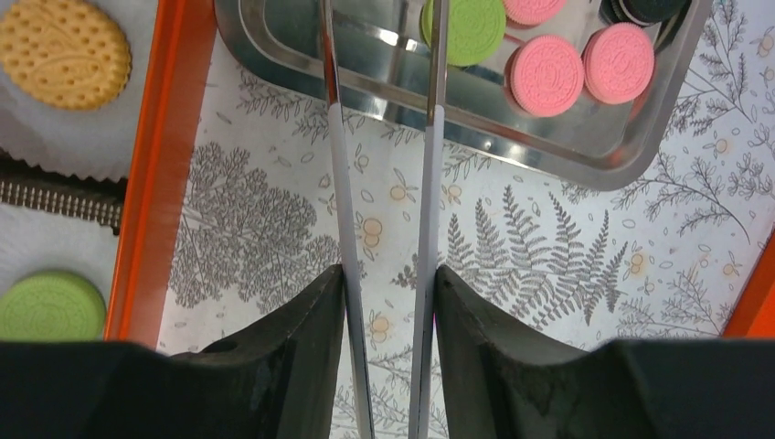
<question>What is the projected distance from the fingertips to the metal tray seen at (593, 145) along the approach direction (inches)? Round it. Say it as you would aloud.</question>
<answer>Four inches.</answer>
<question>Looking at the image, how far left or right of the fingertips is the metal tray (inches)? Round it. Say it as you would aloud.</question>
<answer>Right by five inches.</answer>
